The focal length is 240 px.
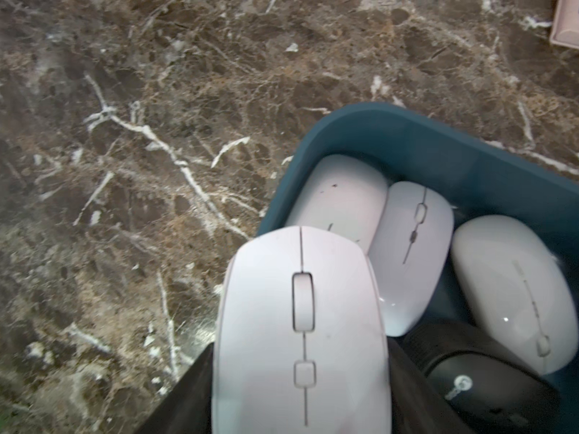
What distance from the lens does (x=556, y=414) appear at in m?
0.15

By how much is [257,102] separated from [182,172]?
0.304ft

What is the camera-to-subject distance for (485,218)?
0.18m

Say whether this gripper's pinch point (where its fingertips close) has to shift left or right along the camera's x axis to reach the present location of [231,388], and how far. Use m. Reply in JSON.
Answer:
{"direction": "left", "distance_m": 0.021}

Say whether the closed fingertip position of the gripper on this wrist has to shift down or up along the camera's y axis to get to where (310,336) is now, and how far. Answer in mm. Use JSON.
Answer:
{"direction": "up", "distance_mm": 17}

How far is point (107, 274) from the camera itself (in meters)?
0.22

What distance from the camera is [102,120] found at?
24.1cm

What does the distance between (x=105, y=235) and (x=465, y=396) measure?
30.4 cm

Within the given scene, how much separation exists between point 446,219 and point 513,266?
0.05m

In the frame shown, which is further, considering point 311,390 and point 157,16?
point 157,16

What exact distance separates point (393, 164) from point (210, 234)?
166 millimetres

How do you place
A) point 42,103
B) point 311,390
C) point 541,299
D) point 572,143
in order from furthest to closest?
point 42,103 → point 572,143 → point 541,299 → point 311,390

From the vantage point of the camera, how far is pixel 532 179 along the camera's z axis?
0.14 metres

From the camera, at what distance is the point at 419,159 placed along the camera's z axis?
174 mm

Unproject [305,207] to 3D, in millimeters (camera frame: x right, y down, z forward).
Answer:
(11, -6, 163)

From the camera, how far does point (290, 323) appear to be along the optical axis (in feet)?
0.25

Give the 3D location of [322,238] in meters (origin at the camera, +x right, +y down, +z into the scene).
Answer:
(0.012, 0.007, 0.085)

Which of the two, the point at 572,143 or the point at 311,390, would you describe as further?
the point at 572,143

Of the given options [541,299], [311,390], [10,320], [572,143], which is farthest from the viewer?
[10,320]

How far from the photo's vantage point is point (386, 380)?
2.91 inches

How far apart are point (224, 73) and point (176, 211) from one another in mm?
130

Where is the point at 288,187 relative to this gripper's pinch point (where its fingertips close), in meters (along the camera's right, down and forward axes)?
(-0.004, -0.068, 0.054)

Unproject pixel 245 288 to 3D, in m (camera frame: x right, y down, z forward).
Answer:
(-0.014, 0.022, 0.080)

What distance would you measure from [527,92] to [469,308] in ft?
0.60

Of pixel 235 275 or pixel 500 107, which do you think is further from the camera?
pixel 500 107

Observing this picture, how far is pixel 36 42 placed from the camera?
25.9 centimetres

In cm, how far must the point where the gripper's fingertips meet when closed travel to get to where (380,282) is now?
10.3
